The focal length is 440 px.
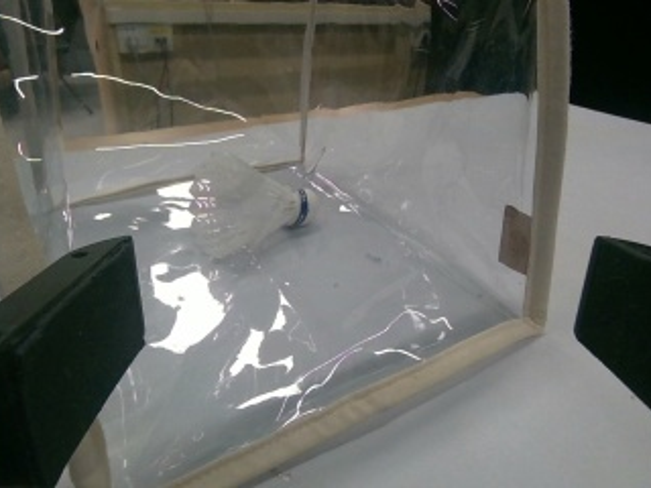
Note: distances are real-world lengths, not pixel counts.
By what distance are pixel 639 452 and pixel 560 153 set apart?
119 mm

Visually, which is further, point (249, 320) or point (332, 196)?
point (332, 196)

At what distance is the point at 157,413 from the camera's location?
6.75 inches

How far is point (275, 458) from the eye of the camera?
151 millimetres

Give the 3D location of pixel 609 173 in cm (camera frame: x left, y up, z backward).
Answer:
(-27.0, 6.7, -42.7)

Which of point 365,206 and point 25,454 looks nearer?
point 25,454

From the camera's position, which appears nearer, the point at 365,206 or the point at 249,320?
the point at 249,320

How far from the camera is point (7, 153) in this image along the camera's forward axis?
9.6cm

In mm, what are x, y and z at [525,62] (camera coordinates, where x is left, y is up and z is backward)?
(-82, 75, -183)

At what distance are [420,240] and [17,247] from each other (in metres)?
0.238

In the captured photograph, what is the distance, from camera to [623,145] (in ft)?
1.651

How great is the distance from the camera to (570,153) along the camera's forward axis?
1.556 feet

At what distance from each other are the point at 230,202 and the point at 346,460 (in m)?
0.214

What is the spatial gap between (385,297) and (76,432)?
0.617ft

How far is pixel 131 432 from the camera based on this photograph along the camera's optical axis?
0.164 metres

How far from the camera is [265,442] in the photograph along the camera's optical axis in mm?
154

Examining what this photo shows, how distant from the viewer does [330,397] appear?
0.607ft

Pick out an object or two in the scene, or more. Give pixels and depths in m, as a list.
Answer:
- small tan tag [517, 238]: 0.208 m
- shuttlecock [253, 208]: 0.317 m
